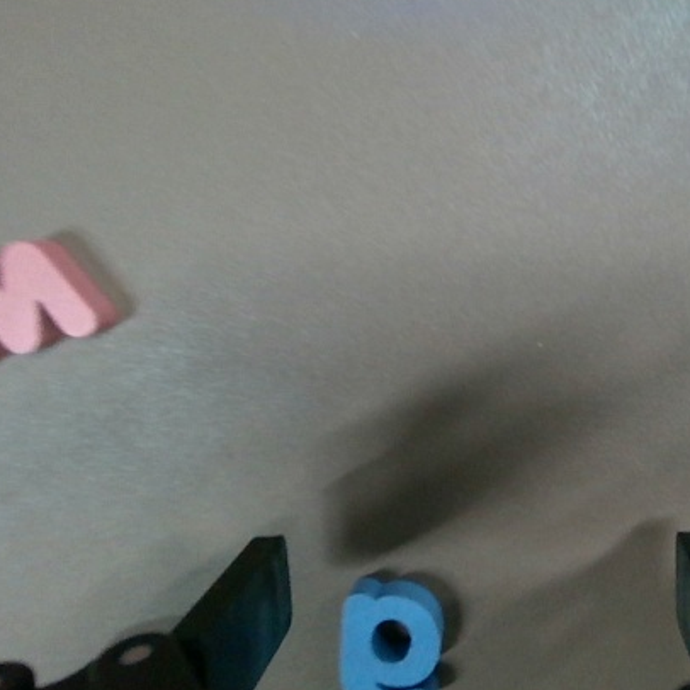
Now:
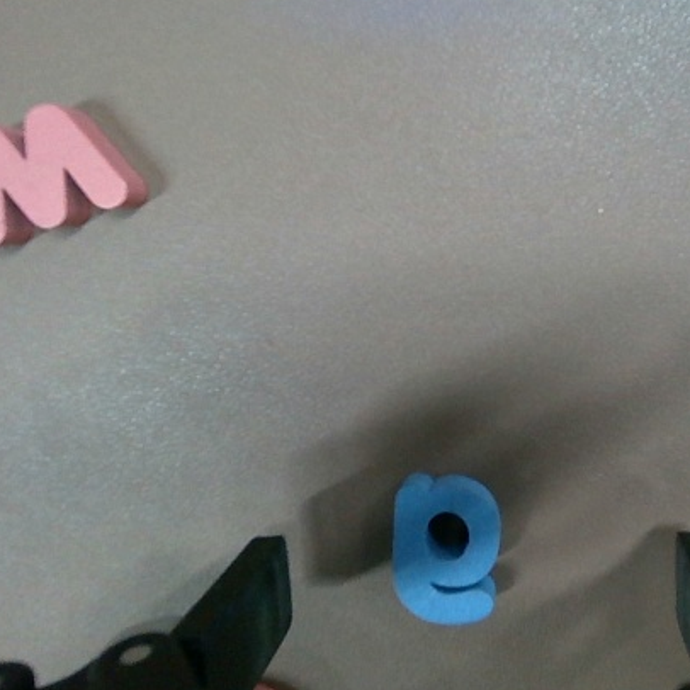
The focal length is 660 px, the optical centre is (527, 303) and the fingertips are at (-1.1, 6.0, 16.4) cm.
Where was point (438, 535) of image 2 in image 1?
[384, 638]
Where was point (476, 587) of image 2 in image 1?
[419, 687]
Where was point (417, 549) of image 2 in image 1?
[362, 654]
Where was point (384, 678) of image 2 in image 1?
out of view
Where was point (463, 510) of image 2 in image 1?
[406, 617]
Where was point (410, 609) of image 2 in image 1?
out of view
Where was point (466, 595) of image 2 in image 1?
out of view
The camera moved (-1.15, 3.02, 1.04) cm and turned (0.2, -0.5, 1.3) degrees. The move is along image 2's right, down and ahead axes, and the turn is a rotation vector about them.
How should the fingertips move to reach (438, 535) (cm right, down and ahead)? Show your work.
Match in image 1: (384, 638)
Lens distortion: small
Without the rotation = (384, 638) rotated by (-0.2, 0.5, -1.3) degrees = (397, 643)
Disparity in y = 643 - 535 = 108 px
Pixels from centre = 643 - 303 = 340 px
Depth = (focal length × move down - pixels from centre × move ahead) / disparity = (660 × 3.02 - 340 × 1.04) / 108 = (1993.2 - 353.6) / 108 = 1639.6 / 108 = 15.2 cm
Right of the camera = (x - centre x) × depth / focal length = (438 - 527) × 15.2 / 660 = -2.0 cm
Down from the camera = (y - centre y) × depth / focal length = (535 - 303) × 15.2 / 660 = 5.3 cm
Offset = (right, down, depth) - fingertips = (-2.0, 5.3, 15.2) - (-1.1, 6.0, 16.4) = (-0.9, -0.7, -1.2) cm
Between the fingers? yes
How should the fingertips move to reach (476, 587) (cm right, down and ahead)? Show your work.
Match in image 1: (419, 687)
Lens distortion: small
Without the rotation = (419, 687) rotated by (-0.2, 0.5, -1.3) degrees = (433, 692)
Disparity in y = 692 - 587 = 105 px
Pixels from centre = 692 - 303 = 389 px
Depth = (focal length × move down - pixels from centre × move ahead) / disparity = (660 × 3.02 - 389 × 1.04) / 105 = (1993.2 - 404.56) / 105 = 1588.64 / 105 = 15.1 cm
Right of the camera = (x - centre x) × depth / focal length = (476 - 527) × 15.1 / 660 = -1.2 cm
Down from the camera = (y - centre y) × depth / focal length = (587 - 303) × 15.1 / 660 = 6.5 cm
Offset = (right, down, depth) - fingertips = (-1.2, 6.5, 15.1) - (-1.1, 6.0, 16.4) = (-0.1, 0.5, -1.3) cm
Between the fingers? yes
